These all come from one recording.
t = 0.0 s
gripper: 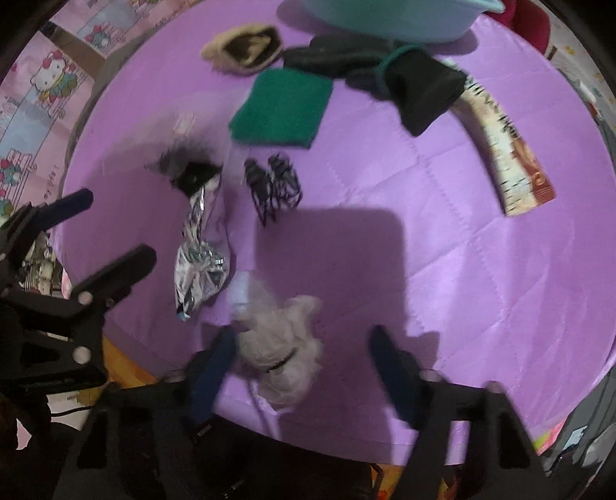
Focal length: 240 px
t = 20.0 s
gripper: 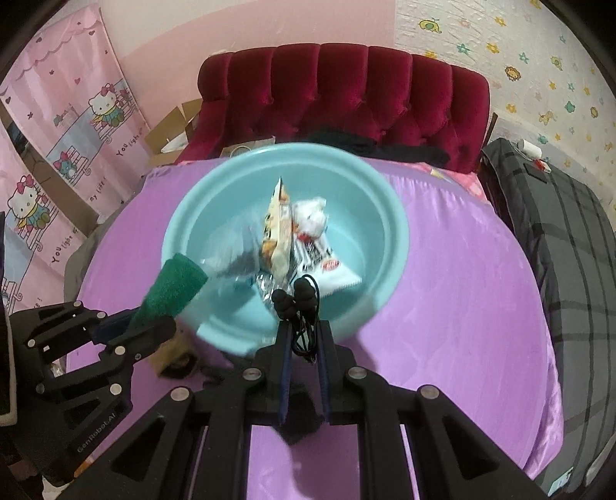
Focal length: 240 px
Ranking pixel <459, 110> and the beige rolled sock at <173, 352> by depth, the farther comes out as pixel <459, 110>.
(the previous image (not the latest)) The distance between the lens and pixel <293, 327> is 11.3 centimeters.
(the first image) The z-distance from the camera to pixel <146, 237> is 16.5 centimeters.
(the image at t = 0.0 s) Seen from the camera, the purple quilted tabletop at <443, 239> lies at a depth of 13.1 centimeters.
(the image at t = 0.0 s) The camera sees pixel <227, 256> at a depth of 14.0 centimeters.
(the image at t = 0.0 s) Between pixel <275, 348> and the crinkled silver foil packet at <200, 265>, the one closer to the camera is pixel <275, 348>.
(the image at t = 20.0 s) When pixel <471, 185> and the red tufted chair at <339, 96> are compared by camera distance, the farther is the red tufted chair at <339, 96>.
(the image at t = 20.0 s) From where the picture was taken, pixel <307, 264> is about 28.6 centimeters away.
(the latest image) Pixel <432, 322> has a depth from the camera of 25.9 centimeters.
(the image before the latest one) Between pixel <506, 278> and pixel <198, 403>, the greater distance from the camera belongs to pixel <506, 278>.
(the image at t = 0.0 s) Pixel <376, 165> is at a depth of 14.2 centimeters.
